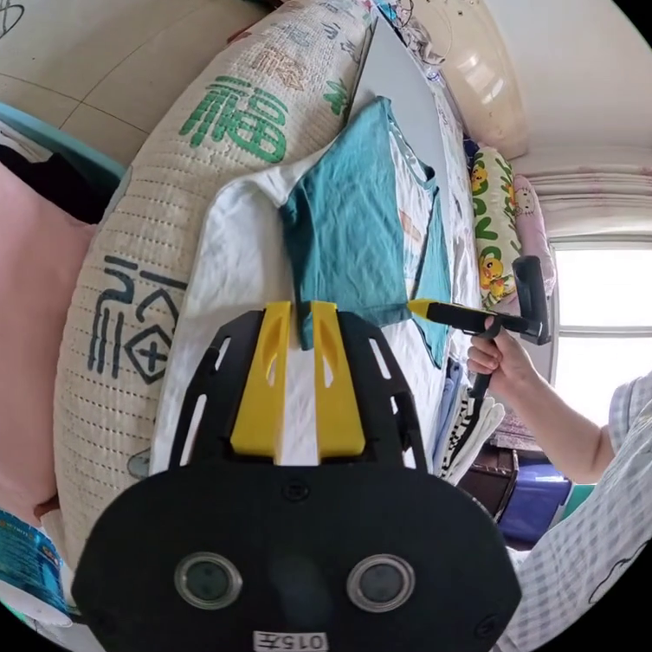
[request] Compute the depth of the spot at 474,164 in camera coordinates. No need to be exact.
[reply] 143 centimeters.
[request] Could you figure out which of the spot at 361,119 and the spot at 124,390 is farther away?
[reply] The spot at 361,119.
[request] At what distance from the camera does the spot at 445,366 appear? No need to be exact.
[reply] 66 centimeters.
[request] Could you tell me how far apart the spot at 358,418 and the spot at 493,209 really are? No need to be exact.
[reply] 192 centimeters.
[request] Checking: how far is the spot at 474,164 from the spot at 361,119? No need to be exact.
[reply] 184 centimeters.
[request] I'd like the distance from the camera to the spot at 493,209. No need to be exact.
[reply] 135 centimeters.
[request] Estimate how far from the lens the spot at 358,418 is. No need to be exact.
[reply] 7 centimeters.
